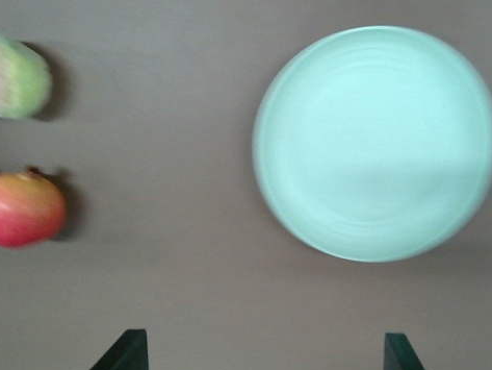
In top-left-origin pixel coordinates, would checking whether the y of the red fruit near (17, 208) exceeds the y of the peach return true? yes
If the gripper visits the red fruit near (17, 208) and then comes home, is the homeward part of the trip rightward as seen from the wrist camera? yes
